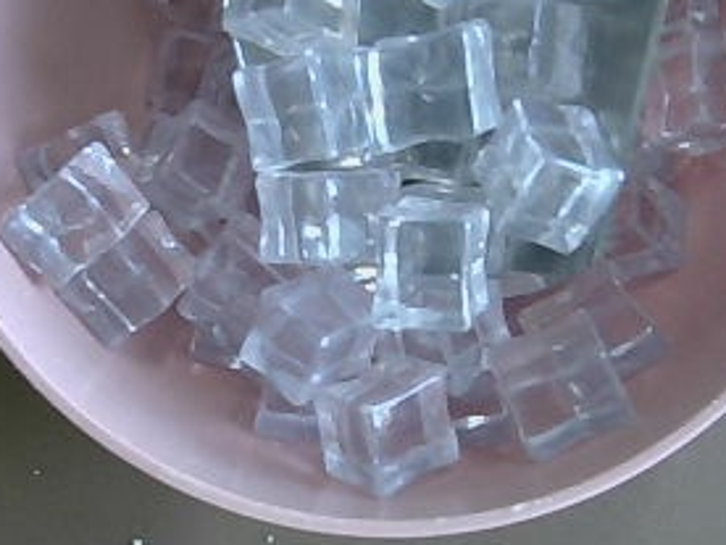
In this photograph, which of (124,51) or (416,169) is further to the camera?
(124,51)

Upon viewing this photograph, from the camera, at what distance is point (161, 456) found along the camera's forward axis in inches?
9.64

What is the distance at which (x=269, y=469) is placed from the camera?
0.868 ft

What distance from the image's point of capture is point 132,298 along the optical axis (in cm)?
28.0

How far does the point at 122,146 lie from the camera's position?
293 mm

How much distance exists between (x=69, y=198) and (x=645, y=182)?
0.135 m

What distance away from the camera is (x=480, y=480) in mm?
260

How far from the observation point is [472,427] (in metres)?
0.275

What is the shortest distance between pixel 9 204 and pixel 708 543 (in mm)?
210

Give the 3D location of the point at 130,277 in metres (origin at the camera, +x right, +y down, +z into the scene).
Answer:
(-0.054, 0.001, 0.279)

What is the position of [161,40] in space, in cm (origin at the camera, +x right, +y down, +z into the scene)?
(-5.3, -6.1, 32.3)

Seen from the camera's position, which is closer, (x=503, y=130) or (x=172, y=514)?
(x=503, y=130)

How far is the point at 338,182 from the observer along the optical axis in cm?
25.5

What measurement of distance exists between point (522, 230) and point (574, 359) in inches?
1.24

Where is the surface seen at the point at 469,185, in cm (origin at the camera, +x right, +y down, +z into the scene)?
(2.2, -1.8, 25.8)

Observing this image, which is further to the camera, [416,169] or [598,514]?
[598,514]

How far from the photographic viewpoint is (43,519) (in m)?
0.335

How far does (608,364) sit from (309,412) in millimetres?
67

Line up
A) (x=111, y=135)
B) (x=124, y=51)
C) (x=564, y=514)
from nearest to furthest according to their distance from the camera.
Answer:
(x=111, y=135)
(x=124, y=51)
(x=564, y=514)

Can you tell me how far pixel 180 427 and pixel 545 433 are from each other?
0.080m

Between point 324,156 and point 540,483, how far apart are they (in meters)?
0.081

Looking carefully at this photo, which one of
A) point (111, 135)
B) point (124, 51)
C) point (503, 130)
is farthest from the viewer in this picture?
point (124, 51)

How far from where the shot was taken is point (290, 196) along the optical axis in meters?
0.258
